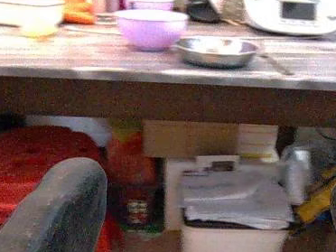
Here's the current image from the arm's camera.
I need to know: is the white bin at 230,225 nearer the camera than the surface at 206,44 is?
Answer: no
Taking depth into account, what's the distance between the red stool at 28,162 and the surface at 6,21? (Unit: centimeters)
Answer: I'd say 32.7 centimeters.
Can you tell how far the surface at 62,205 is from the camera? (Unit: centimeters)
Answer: It's about 7.4 centimeters away.
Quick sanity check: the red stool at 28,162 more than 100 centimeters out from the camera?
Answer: no
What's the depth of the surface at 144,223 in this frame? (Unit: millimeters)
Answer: Roughly 1254 millimeters from the viewpoint.
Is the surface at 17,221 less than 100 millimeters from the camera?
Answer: yes
